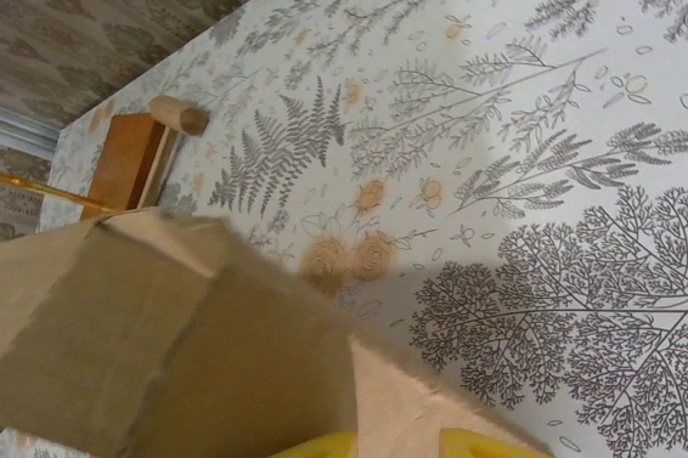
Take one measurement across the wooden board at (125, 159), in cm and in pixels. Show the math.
Actual size ~ 10.2 cm
Endpoints: (110, 207), (140, 114)
Apparent size = sqrt((140 - 110)**2 + (207 - 114)**2) = 98 px
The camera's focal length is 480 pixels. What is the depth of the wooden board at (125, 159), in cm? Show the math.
Depth = focal length * actual size / apparent size = 480 * 10.2 / 98 = 50.0 cm
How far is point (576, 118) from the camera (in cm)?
21.8
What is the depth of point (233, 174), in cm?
39.0
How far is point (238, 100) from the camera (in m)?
0.412
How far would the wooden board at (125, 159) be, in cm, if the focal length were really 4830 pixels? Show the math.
Depth = focal length * actual size / apparent size = 4830 * 10.2 / 98 = 502.7 cm
